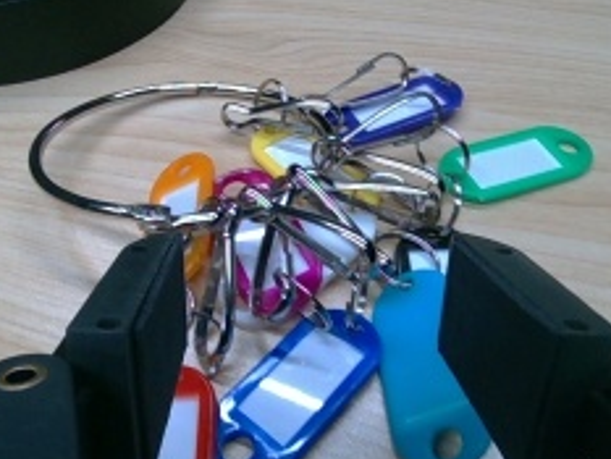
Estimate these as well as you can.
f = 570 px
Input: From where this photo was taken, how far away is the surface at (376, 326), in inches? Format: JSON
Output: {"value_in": 5.3}
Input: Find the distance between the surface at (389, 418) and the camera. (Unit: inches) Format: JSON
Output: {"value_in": 4.8}
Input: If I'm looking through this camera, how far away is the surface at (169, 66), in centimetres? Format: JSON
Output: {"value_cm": 21.6}
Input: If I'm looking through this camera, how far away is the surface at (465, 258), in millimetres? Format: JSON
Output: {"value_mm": 93}
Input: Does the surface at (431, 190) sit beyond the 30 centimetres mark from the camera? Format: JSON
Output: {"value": false}
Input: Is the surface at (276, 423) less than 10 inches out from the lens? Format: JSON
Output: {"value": true}
